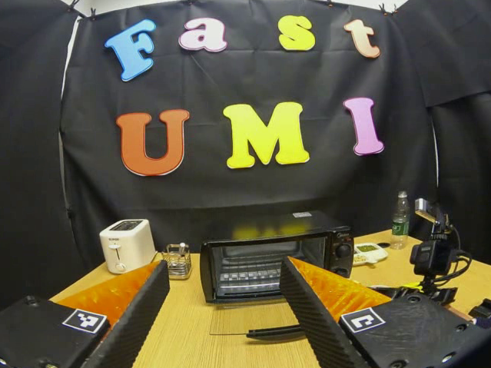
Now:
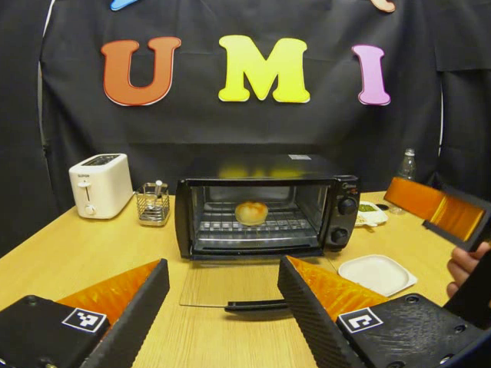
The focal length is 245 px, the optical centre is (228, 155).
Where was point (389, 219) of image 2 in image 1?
[389, 254]
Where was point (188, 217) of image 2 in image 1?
[210, 270]
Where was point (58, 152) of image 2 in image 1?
[82, 216]
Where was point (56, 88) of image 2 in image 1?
[77, 157]
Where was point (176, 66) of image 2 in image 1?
[186, 138]
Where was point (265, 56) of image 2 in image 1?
[265, 122]
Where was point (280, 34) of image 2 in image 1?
[277, 99]
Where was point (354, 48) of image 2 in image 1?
[345, 103]
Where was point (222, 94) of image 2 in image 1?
[230, 162]
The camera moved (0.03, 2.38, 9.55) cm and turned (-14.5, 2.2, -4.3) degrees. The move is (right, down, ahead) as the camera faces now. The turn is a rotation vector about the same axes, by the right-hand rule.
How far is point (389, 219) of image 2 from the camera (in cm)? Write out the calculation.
Same point in image 1: (389, 254)
Lens distortion: too large to triangulate
Depth by eye ≈ 53.9 cm
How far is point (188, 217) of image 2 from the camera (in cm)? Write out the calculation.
Same point in image 1: (210, 270)
Lens distortion: too large to triangulate
Depth by eye ≈ 39.3 cm
